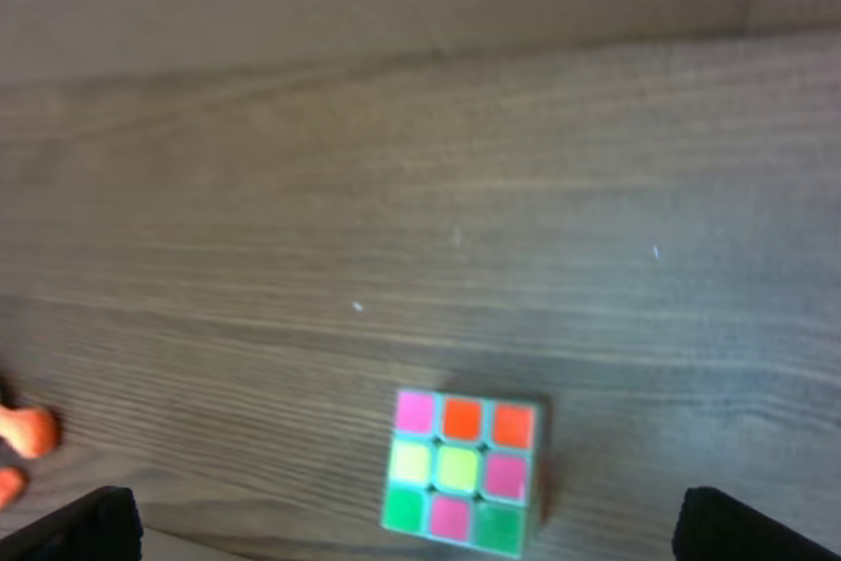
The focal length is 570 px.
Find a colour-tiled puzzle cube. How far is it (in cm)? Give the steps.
Location: (460, 486)
Edge pixels: (456, 544), (474, 397)
Apparent size = √((474 - 456)² + (544 - 397)²) = 148 px
Real size ≈ 5.6 cm
Depth = focal length · real size / apparent size = 570 · 5.6 / 148 = 21.6 cm
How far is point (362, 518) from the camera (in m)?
0.29
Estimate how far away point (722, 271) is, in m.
0.25
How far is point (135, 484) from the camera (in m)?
0.34
